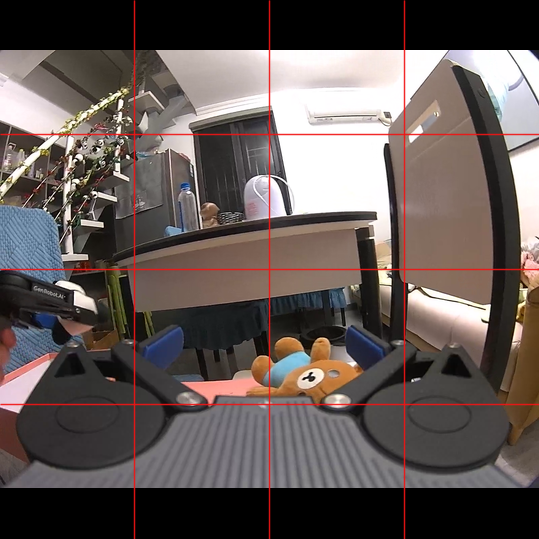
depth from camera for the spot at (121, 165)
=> 1.87 metres
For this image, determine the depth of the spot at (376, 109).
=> 2.20 metres
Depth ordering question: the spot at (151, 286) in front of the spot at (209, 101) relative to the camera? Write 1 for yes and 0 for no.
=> 1
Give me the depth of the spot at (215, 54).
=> 1.55 metres
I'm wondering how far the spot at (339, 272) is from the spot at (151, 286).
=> 0.55 metres
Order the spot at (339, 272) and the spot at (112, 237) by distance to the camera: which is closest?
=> the spot at (339, 272)
